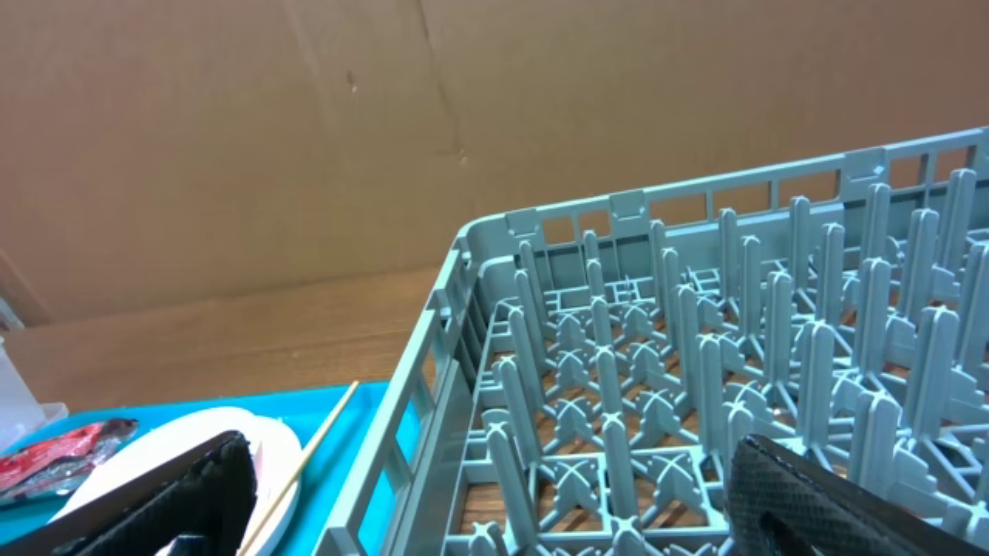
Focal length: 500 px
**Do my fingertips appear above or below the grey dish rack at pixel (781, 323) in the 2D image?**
Below

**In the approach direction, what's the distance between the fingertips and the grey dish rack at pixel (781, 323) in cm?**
19.3 cm

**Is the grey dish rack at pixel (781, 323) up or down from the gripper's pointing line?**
Down

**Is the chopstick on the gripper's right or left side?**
Left

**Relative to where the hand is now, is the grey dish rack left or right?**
Right

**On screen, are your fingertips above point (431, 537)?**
Yes

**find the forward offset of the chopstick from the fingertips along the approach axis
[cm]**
24.2 cm

